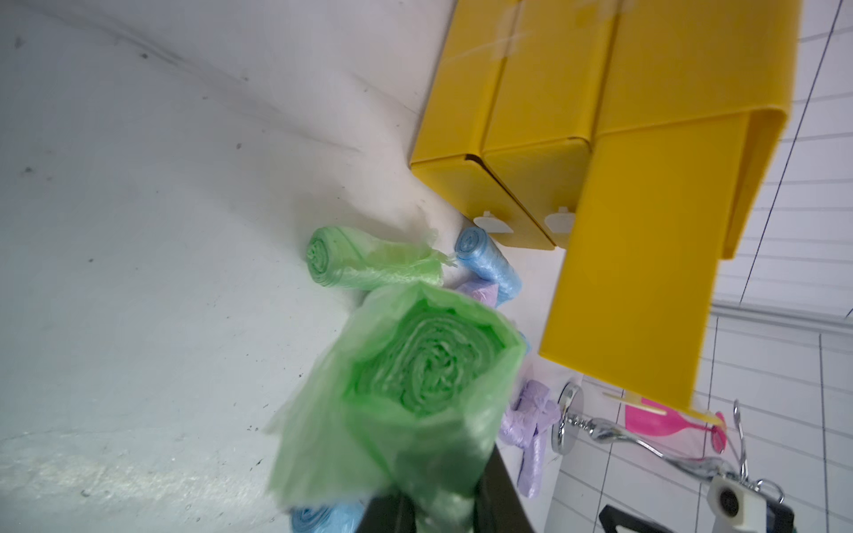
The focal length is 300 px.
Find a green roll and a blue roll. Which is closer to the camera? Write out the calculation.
Green roll: pixel (353, 260), depth ≈ 19.6 cm
Blue roll: pixel (478, 254), depth ≈ 30.9 cm
Depths: 19.6 < 30.9
Closer: green roll
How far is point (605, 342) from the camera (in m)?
0.13
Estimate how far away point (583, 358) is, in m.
0.13
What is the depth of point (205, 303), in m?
0.16
